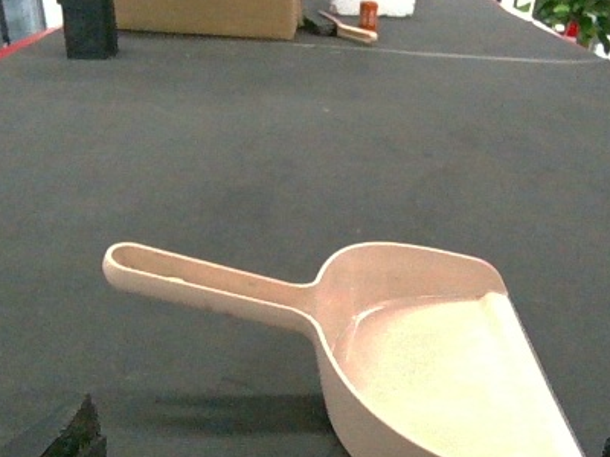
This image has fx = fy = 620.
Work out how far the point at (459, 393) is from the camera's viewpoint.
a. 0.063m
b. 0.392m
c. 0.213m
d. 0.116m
b

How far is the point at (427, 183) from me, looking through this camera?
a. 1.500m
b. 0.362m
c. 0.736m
c

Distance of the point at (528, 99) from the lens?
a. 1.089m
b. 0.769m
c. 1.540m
a

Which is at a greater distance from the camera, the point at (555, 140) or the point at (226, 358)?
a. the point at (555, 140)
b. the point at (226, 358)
a

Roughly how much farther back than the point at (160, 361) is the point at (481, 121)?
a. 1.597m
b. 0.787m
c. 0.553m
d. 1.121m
c

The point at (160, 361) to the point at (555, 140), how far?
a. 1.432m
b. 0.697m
b

